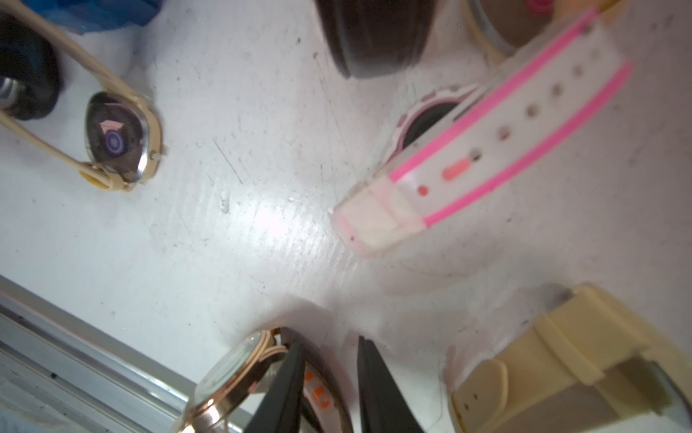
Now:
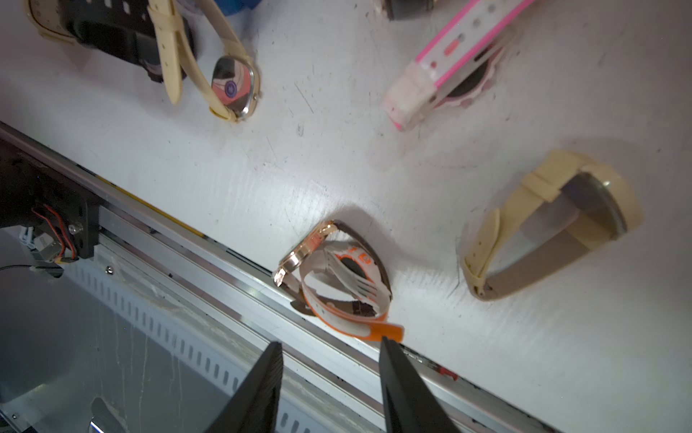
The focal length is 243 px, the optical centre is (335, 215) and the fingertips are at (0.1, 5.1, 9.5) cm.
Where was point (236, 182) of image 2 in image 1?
[137, 265]
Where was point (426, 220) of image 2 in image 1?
[400, 336]
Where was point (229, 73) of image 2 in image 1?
[111, 115]
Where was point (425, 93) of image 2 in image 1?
[406, 231]
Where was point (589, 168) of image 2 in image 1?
[653, 354]
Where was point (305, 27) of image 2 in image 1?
[225, 62]
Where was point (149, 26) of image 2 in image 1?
out of view
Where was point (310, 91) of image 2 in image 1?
[237, 154]
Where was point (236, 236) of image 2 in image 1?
[142, 334]
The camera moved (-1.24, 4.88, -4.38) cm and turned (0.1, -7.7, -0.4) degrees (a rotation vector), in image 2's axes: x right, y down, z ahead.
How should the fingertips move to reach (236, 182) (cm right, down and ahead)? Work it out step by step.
Same point in image 1: (137, 265)
Lens distortion: small
Without the rotation = (137, 265) rotated by (-0.1, 7.7, 0.4) degrees = (186, 260)
Disparity in y = 260 - 182 = 78 px
Pixels from centre = 260 - 215 = 45 px
Depth = (focal length * move down - pixels from centre * move ahead) / disparity = (243 * 4.88 - 45 * (-4.38)) / 78 = (1185.84 - (-197.1)) / 78 = 1382.94 / 78 = 17.7 cm
Right of the camera = (x - centre x) * depth / focal length = (236 - 335) * 17.7 / 243 = -7.2 cm
Down from the camera = (y - centre y) * depth / focal length = (182 - 215) * 17.7 / 243 = -2.4 cm
Offset = (right, down, depth) - fingertips = (-7.2, -2.4, 17.7) - (0.1, 5.1, 9.5) = (-7.3, -7.5, 8.2) cm
If I closed now, would that point be between the fingertips? no
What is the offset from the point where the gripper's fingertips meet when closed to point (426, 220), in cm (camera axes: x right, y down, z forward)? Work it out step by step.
Same point in image 1: (400, 336)
Lens distortion: small
Without the rotation = (400, 336) rotated by (-0.1, 7.7, 0.4) degrees = (436, 343)
Disparity in y = 343 - 220 = 123 px
Pixels from centre = 343 - 215 = 128 px
Depth = (focal length * move down - pixels from centre * move ahead) / disparity = (243 * 4.88 - 128 * (-4.38)) / 123 = (1185.84 - (-560.64)) / 123 = 1746.48 / 123 = 14.2 cm
Right of the camera = (x - centre x) * depth / focal length = (426 - 335) * 14.2 / 243 = 5.3 cm
Down from the camera = (y - centre y) * depth / focal length = (220 - 215) * 14.2 / 243 = 0.3 cm
Offset = (right, down, depth) - fingertips = (5.3, 0.3, 14.2) - (0.1, 5.1, 9.5) = (5.2, -4.8, 4.7) cm
If I closed now, would that point be between the fingertips? no
